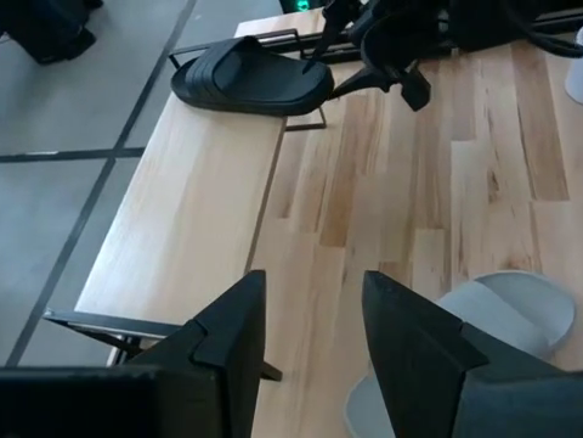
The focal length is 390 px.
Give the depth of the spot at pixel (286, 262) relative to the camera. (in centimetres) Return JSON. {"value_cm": 55.2}
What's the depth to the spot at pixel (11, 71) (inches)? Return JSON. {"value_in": 130.0}
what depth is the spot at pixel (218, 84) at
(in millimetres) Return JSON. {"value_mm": 511}
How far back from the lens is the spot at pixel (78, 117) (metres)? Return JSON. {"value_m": 2.617}
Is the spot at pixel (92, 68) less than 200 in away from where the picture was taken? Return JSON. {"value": true}
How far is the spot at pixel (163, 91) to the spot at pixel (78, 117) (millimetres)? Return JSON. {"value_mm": 650}
